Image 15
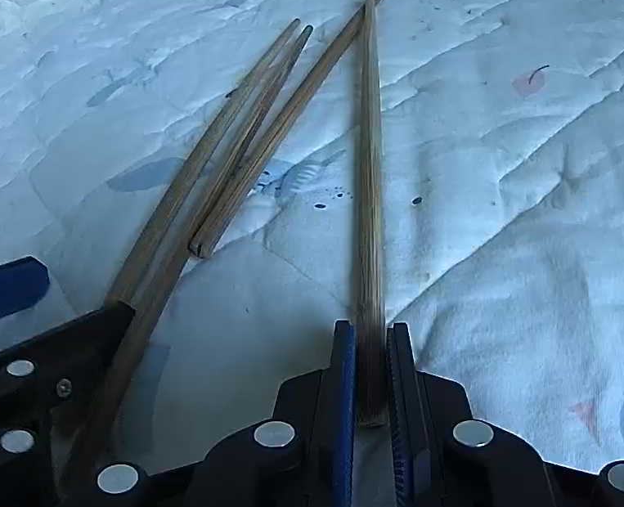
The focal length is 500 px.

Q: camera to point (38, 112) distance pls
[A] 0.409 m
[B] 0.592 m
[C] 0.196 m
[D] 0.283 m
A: D
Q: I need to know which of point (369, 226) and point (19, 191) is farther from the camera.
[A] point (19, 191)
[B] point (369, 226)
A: A
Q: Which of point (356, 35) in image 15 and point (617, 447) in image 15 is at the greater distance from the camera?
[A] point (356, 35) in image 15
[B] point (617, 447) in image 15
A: A
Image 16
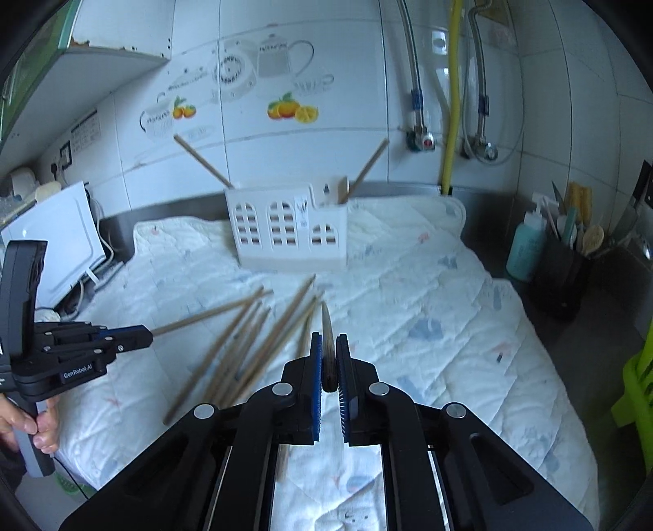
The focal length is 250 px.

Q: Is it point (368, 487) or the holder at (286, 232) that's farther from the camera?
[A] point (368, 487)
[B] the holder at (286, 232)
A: B
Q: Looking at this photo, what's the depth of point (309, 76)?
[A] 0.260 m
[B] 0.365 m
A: B
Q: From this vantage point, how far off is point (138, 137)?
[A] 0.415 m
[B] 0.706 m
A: A
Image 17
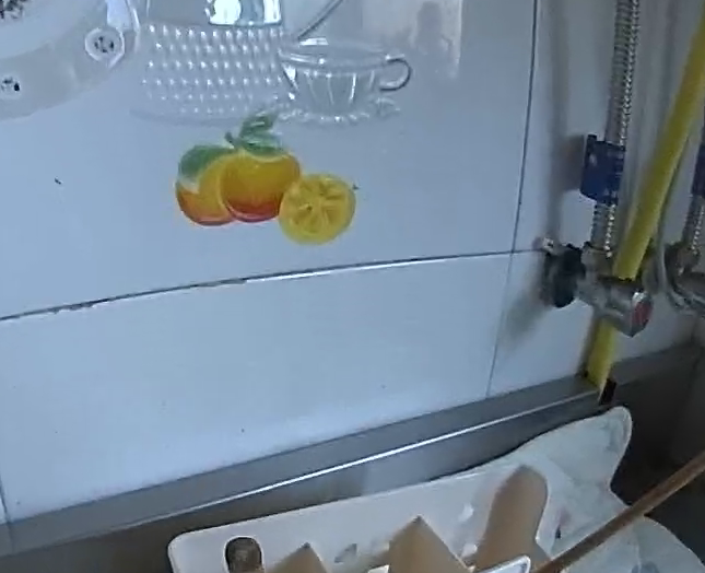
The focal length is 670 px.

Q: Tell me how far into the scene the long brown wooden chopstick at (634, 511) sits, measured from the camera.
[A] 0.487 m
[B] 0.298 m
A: B
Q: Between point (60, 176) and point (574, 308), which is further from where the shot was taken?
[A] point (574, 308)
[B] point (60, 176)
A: A
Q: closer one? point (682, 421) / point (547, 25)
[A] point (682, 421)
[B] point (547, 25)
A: B
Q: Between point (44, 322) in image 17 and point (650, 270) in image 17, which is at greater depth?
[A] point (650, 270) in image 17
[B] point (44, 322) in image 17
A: A
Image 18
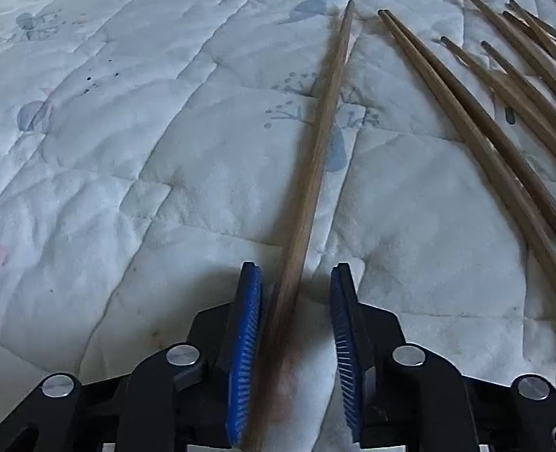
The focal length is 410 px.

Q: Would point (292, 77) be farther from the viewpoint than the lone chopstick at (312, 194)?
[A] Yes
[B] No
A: A
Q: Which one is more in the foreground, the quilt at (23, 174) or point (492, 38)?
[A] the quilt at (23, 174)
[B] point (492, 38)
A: A
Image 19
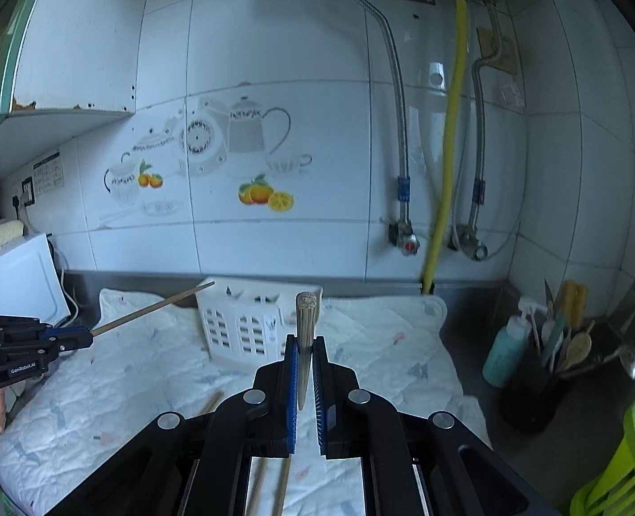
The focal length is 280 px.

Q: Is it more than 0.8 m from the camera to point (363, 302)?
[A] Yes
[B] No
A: B
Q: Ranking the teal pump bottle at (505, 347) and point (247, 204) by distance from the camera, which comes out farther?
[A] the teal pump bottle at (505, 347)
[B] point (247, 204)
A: B
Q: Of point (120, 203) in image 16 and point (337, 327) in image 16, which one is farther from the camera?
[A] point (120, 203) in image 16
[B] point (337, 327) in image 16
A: A
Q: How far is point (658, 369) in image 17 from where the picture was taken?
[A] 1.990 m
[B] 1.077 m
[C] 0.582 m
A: C
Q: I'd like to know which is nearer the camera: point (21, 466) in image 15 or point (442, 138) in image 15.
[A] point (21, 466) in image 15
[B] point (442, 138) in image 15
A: A
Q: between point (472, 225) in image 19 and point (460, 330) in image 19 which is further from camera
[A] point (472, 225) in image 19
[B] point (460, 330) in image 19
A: B
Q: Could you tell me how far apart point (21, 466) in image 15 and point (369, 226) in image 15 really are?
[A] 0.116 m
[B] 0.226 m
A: A
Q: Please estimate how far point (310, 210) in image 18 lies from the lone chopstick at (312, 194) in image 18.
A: 0.007 m.
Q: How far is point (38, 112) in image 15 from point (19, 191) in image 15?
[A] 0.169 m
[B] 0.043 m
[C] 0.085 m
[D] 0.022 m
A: C
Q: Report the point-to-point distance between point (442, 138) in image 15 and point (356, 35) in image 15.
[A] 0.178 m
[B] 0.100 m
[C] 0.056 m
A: B
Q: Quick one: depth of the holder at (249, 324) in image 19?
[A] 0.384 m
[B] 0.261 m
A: A
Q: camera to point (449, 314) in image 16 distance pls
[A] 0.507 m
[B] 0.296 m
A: B
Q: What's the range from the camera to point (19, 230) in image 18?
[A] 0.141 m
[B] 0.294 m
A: A
